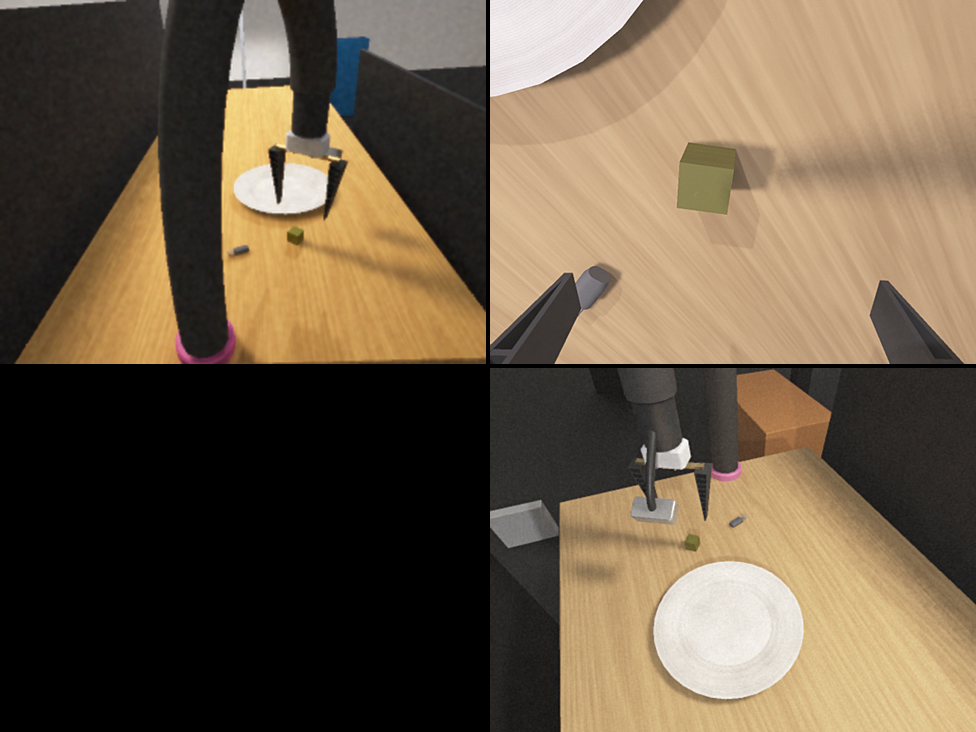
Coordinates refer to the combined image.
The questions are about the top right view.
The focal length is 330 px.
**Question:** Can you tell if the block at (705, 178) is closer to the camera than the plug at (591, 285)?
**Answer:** yes

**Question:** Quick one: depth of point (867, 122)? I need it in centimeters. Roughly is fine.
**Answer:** 17

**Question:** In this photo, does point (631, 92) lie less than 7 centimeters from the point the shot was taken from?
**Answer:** no

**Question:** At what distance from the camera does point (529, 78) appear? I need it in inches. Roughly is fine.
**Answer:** 6

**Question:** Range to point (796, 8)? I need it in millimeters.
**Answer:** 143

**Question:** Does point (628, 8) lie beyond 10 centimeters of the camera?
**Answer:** yes

